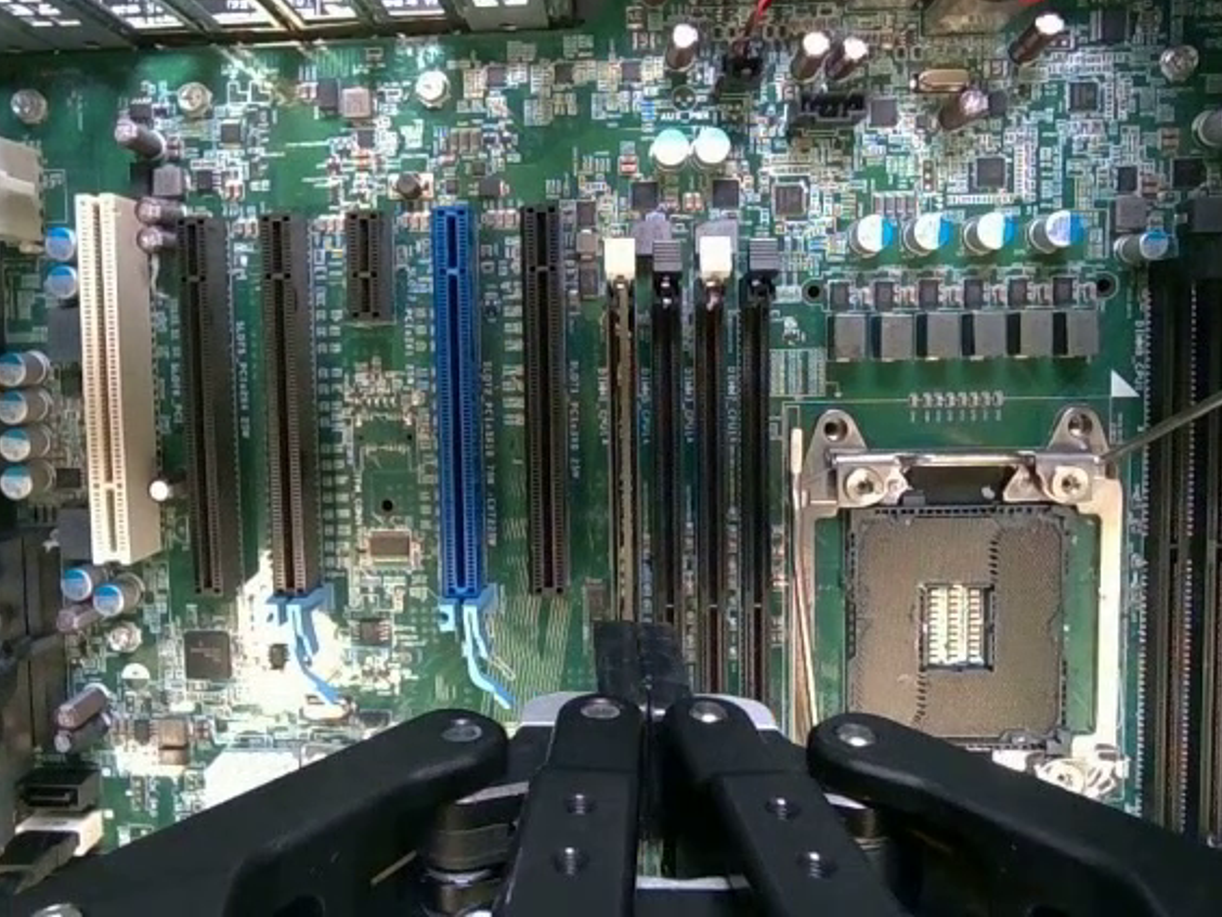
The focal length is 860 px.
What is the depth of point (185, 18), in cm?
19.2
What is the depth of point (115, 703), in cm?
21.2
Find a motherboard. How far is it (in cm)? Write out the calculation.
Location: (464, 352)
Opposite edges: (36, 389), (1151, 349)
Apparent size = √((1151 - 36)² + (389 - 349)²) = 1116 px
Physical size ≈ 26.5 cm
Distance = focal length × physical size / apparent size = 860 × 26.5 / 1116 = 20.4 cm
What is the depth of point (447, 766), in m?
0.096
